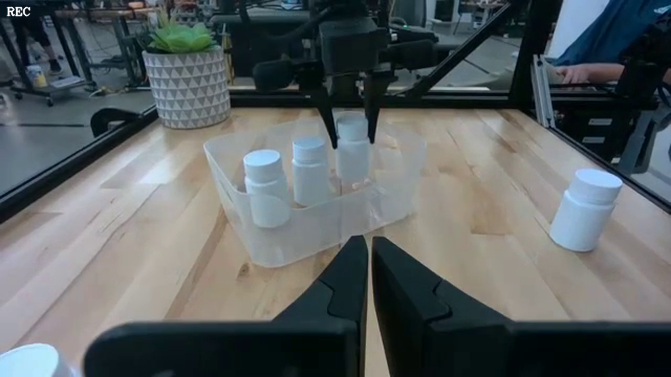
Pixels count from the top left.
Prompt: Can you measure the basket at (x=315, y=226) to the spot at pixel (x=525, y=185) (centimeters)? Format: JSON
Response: {"value_cm": 28.6}

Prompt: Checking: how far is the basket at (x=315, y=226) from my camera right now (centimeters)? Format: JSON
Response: {"value_cm": 30.4}

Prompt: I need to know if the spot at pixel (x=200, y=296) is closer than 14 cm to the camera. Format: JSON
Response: {"value": false}

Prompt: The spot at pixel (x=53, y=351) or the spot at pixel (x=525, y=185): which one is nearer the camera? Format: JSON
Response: {"value": "spot at pixel (x=53, y=351)"}

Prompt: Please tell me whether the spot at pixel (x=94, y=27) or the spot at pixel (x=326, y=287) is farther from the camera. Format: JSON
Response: {"value": "spot at pixel (x=94, y=27)"}

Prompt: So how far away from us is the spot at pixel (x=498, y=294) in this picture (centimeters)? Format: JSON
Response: {"value_cm": 27.3}

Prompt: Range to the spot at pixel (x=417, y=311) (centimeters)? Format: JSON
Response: {"value_cm": 6.2}

